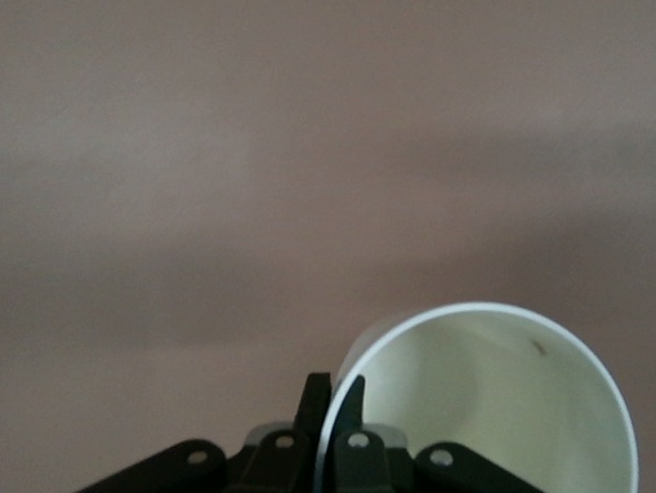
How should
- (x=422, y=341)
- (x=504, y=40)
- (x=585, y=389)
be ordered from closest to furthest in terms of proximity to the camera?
1. (x=585, y=389)
2. (x=422, y=341)
3. (x=504, y=40)

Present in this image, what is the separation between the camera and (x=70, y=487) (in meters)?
0.385

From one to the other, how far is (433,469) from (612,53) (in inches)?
12.73

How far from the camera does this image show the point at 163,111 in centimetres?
33.4

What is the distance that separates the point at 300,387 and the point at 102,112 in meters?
0.231

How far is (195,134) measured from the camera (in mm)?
336

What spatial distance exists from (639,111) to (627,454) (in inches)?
10.97

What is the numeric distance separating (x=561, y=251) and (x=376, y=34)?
19.6cm

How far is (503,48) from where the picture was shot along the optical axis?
0.320m

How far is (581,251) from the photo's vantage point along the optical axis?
343 mm

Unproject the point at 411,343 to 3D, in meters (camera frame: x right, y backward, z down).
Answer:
(0.034, -0.199, 0.039)

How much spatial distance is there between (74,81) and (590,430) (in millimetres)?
347

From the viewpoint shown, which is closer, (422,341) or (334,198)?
(422,341)

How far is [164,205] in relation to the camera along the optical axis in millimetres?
345

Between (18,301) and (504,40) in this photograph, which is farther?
(18,301)

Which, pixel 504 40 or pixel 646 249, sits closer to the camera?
pixel 504 40

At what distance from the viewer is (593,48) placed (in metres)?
0.318

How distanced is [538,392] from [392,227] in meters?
0.190

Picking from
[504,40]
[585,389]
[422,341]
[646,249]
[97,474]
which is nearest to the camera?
[585,389]

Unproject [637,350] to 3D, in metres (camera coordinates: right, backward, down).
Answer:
(0.229, -0.355, 0.077)

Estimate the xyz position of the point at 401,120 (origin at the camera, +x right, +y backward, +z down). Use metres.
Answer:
(0.049, -0.330, -0.084)

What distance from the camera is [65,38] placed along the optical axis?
12.87 inches

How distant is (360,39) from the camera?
12.66 inches
